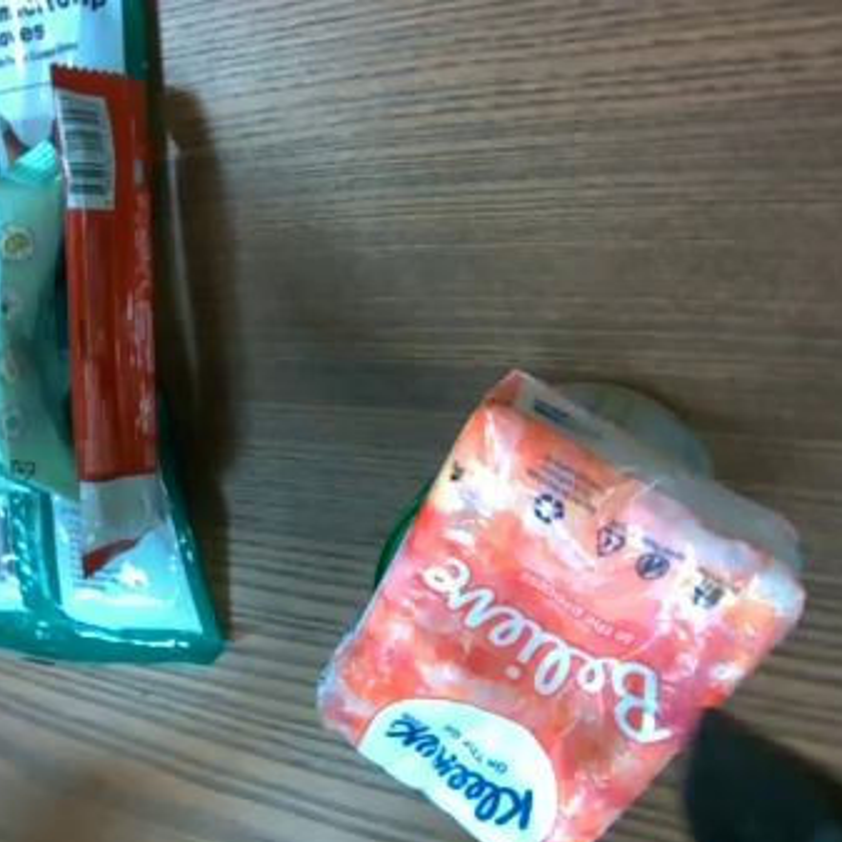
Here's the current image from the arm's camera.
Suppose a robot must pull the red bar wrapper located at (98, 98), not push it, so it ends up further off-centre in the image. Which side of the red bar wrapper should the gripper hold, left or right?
left
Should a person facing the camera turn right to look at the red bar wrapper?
yes
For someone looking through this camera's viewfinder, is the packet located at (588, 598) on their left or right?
right
